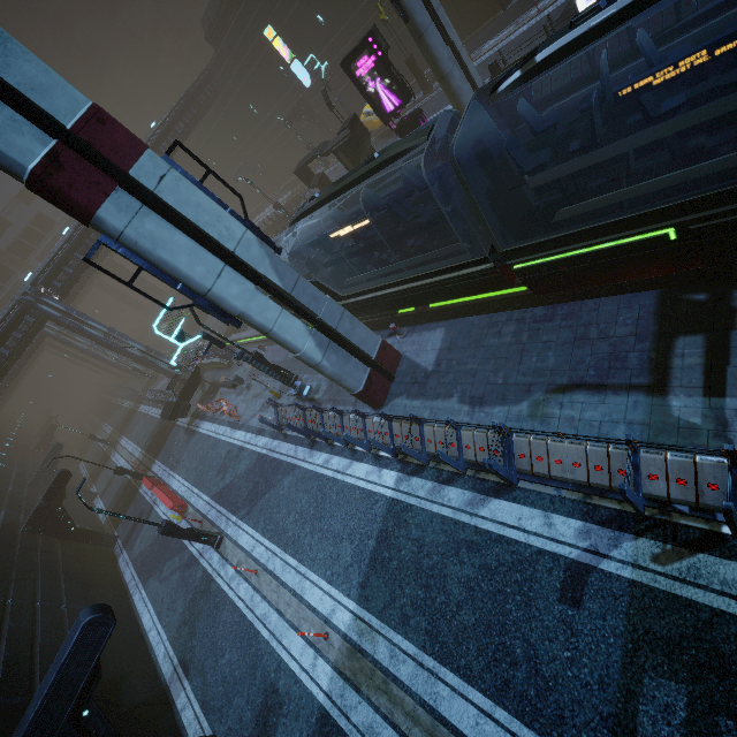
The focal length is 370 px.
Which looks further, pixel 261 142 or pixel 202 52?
pixel 202 52

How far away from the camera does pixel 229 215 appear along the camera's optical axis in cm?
920

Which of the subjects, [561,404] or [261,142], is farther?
[261,142]

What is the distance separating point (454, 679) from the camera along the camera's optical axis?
23.8ft

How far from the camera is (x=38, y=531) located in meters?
21.2

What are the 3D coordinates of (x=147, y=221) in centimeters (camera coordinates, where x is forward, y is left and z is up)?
(802, 480, 319)

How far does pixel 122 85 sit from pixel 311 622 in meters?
81.8

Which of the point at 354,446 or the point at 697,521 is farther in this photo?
the point at 354,446

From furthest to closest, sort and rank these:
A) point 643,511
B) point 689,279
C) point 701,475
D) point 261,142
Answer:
point 261,142 → point 689,279 → point 643,511 → point 701,475

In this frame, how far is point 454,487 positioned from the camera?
9320 mm

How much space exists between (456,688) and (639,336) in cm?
815

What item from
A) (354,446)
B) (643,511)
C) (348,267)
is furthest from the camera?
(348,267)

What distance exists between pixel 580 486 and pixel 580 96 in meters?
8.09

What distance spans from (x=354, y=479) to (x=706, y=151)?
11740mm

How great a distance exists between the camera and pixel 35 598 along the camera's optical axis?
50.6ft

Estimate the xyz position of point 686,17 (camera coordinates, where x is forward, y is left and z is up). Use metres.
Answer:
(11.55, -9.98, 11.00)

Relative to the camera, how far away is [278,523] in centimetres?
1345

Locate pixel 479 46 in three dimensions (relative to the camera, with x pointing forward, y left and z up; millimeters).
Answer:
(23203, -6997, 20266)

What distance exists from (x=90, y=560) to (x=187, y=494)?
295 inches

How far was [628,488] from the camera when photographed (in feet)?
19.3

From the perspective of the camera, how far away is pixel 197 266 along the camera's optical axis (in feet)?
28.5

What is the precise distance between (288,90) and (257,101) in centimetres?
438

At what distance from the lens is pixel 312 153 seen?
75.4 ft
